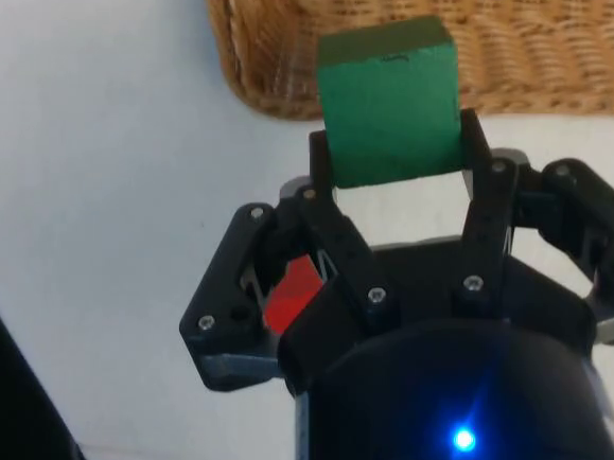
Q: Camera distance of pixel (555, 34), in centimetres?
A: Maybe 35 cm.
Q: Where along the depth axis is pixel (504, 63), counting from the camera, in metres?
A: 0.34 m from the camera.
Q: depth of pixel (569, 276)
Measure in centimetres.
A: Roughly 50 cm.
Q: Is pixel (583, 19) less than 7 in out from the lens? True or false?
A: false
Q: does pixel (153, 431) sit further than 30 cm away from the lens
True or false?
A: true
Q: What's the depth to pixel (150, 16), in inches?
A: Around 14 in.
